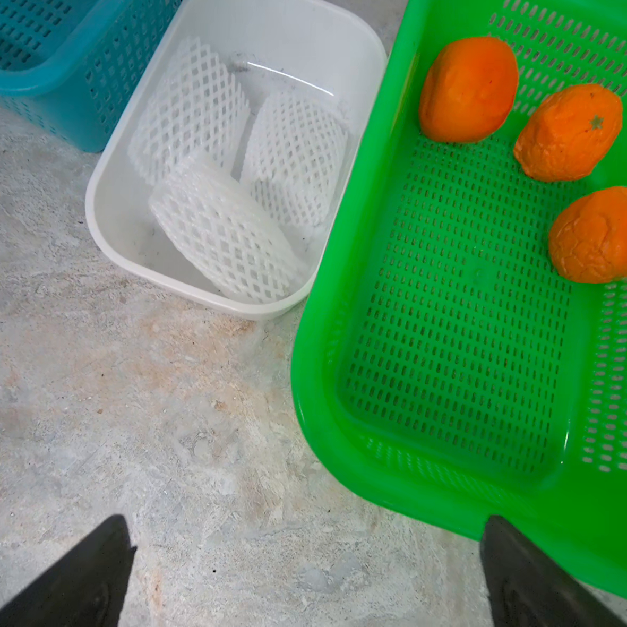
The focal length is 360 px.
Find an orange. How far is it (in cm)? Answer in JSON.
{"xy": [470, 88], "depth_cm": 28.0}
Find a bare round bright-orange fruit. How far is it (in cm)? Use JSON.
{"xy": [600, 234], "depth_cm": 26.8}
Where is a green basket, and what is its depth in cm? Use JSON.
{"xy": [494, 389], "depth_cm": 29.3}
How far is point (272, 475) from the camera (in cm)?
27.0
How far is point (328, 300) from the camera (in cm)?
19.8
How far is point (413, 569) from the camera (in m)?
0.266
